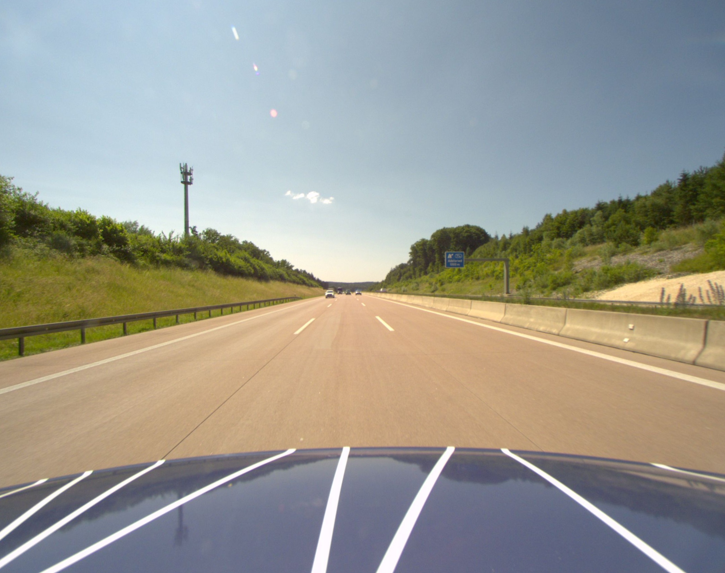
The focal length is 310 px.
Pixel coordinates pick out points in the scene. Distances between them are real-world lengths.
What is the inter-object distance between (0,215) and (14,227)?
3300 millimetres

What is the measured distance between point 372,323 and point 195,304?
16590mm

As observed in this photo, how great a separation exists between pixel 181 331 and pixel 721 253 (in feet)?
152

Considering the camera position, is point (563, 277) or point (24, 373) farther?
point (563, 277)

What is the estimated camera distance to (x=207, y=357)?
7852mm

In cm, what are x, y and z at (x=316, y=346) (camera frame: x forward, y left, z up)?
(907, 139, -179)

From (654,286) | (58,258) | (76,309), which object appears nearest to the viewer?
(76,309)

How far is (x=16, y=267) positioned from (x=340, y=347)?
1917 cm

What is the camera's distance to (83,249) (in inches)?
871

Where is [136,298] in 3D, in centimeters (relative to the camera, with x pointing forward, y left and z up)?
(1997, 1528, -83)

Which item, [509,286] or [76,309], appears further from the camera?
[509,286]

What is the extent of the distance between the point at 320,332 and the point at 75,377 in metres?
7.36

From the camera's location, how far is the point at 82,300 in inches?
566

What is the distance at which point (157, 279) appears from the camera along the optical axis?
27265 millimetres

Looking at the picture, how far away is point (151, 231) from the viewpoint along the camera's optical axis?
132ft

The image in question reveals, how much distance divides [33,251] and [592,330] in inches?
1108

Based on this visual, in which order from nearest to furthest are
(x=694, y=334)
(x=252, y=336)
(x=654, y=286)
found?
(x=694, y=334) < (x=252, y=336) < (x=654, y=286)

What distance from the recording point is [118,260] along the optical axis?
2537cm

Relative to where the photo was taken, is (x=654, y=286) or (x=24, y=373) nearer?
(x=24, y=373)

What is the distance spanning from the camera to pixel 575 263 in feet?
172

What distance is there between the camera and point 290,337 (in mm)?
10971

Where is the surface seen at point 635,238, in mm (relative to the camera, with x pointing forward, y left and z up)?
(50732, -42383, 7377)

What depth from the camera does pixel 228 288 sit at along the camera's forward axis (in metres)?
39.0
